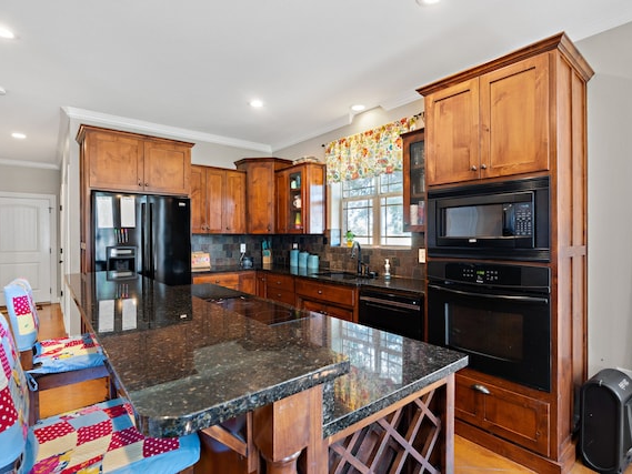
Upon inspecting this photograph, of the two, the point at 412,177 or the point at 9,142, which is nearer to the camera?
the point at 412,177

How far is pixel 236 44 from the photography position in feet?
8.33

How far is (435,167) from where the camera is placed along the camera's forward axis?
245 cm

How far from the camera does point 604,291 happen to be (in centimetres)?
223

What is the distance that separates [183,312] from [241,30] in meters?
2.00

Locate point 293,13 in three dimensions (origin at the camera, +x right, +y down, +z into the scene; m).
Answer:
(-0.14, -1.39, 2.19)

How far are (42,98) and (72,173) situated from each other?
0.76 meters

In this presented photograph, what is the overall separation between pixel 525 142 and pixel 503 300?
923 millimetres

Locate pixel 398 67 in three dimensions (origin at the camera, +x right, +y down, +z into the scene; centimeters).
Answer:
(67, -138, 287)

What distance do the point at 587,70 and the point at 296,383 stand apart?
2675mm

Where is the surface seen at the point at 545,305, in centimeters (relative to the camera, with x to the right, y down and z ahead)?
(127, 38, 195)

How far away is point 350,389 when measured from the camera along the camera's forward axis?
973mm

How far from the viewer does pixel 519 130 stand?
2041 mm

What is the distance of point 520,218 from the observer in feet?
6.68

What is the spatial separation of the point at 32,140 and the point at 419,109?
17.2 feet

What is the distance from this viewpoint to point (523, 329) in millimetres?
2033

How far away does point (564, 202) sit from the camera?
6.57ft

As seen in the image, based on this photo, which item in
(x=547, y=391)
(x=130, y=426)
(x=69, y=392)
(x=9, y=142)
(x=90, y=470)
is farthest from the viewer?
(x=9, y=142)

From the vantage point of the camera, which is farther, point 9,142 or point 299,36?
point 9,142

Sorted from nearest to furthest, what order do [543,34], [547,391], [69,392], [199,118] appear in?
[547,391] < [543,34] < [69,392] < [199,118]

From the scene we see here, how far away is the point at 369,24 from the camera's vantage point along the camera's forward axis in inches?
90.3

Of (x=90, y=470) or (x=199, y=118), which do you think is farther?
(x=199, y=118)

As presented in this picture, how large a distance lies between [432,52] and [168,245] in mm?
3138
